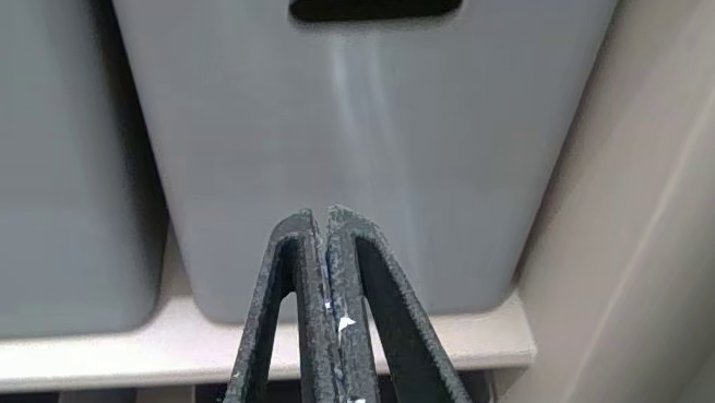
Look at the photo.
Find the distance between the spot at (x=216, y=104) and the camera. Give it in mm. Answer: 352mm
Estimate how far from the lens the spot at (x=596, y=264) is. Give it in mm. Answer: 418mm
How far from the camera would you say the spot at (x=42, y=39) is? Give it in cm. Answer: 31.1cm
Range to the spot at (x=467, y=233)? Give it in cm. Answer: 45.2cm
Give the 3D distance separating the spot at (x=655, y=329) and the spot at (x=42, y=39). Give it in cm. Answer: 35.0cm
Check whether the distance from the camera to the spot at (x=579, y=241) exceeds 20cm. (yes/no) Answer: Yes
